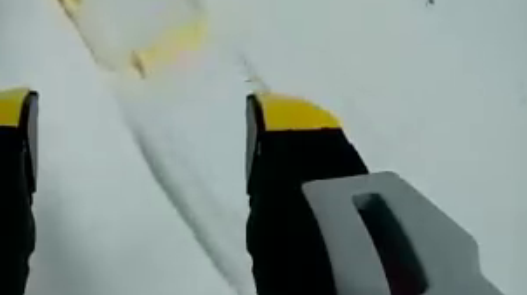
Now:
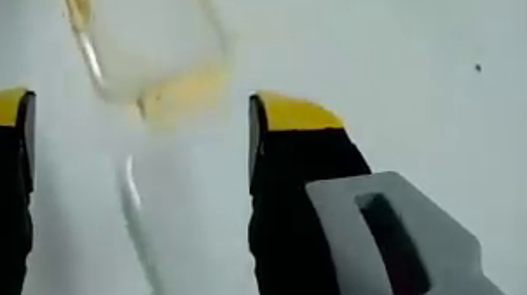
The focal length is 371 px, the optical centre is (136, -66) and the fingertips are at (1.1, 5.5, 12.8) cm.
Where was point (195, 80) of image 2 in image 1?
[179, 42]
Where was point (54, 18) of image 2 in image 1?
[47, 7]
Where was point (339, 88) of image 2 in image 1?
[313, 43]
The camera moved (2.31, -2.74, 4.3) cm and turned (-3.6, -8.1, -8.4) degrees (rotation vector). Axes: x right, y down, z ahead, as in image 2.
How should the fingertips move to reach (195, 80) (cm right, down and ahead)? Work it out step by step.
In image 1: (179, 42)
Lens distortion: too large to triangulate
Depth ≈ 24.4 cm
Right of the camera ≈ 4.2 cm
Down from the camera ≈ 10.3 cm
From the fingertips = (right, down, depth) - fingertips = (4.2, 10.3, 24.4) - (1.1, 5.5, 12.8) = (3.1, 4.8, 11.6) cm
Between the fingers? no
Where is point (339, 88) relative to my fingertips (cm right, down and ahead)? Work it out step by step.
In image 1: (313, 43)
Lens distortion: too large to triangulate
Depth ≈ 24.5 cm
Right of the camera ≈ 16.2 cm
Down from the camera ≈ 12.2 cm
From the fingertips = (right, down, depth) - fingertips = (16.2, 12.2, 24.5) - (1.1, 5.5, 12.8) = (15.1, 6.7, 11.7) cm
Between the fingers? no
